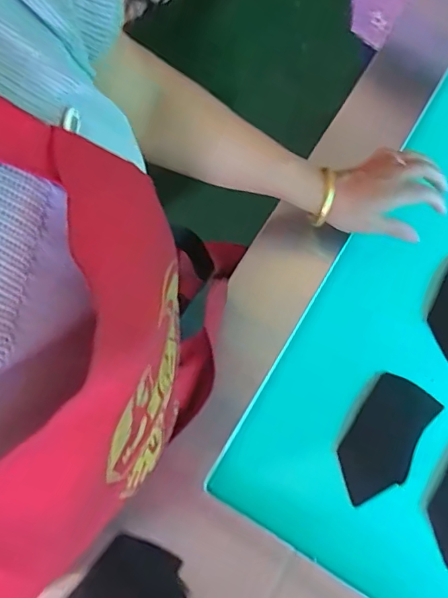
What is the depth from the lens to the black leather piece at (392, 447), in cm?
53.4
